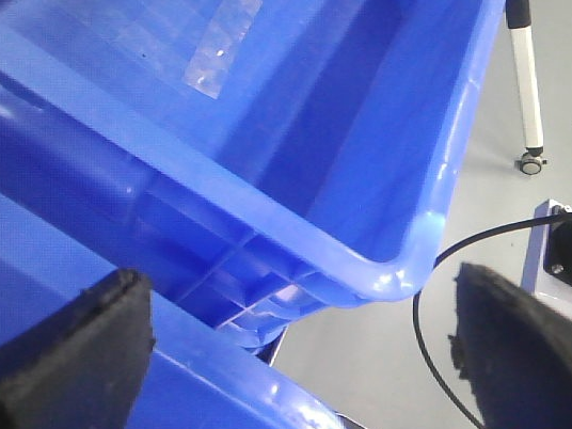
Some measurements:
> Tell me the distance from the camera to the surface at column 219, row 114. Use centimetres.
I'd say 39.9cm.
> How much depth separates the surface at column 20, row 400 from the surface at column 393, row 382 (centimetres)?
My estimate is 112.7cm.
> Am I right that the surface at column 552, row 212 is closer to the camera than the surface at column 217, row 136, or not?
No.
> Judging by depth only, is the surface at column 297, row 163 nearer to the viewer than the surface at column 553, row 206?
Yes.
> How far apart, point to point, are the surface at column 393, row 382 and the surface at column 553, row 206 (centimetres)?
I get 76.2cm.
